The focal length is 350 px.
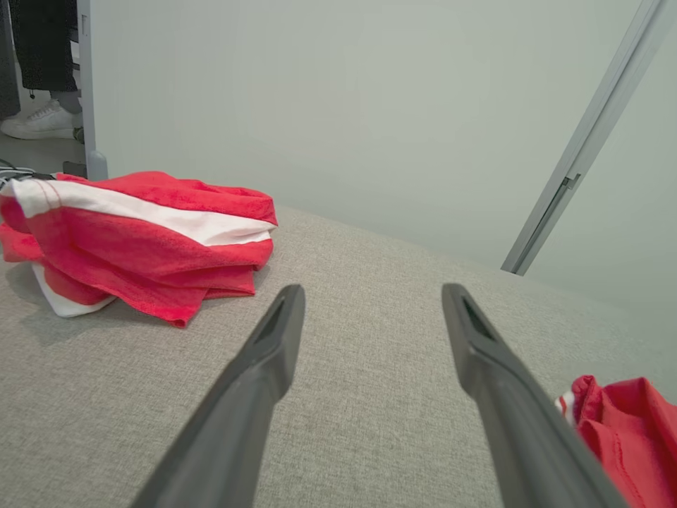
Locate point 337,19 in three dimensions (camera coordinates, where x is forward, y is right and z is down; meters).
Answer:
(0.622, -0.003, -0.426)

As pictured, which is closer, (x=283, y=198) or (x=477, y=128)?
(x=477, y=128)

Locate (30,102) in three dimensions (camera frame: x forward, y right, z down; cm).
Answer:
(139.0, -117.1, -57.7)

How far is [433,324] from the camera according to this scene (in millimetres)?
313

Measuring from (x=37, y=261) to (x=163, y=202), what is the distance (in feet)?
0.265

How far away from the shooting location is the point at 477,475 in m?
0.201

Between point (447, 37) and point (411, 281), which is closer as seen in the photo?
point (411, 281)

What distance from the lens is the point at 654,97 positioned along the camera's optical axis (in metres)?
0.580

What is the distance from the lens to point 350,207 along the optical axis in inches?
30.85

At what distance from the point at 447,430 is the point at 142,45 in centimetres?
84.2

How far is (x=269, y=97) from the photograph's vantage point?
2.315 ft

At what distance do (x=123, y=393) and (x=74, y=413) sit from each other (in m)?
0.023

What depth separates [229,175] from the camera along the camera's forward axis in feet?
2.603

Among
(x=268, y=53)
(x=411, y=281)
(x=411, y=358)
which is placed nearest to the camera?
(x=411, y=358)

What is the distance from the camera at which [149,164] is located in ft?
2.674

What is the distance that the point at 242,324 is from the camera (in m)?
0.269

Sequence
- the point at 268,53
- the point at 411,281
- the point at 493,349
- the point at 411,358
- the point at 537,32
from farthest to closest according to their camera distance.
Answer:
the point at 268,53 → the point at 537,32 → the point at 411,281 → the point at 411,358 → the point at 493,349

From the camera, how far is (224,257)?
0.264 metres

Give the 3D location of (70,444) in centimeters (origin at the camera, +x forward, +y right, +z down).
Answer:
(18.3, -13.2, 9.4)

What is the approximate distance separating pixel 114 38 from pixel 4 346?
71.8 centimetres

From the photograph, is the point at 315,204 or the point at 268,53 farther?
the point at 315,204

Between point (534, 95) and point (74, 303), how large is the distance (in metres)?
0.740

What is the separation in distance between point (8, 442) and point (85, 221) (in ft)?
0.378
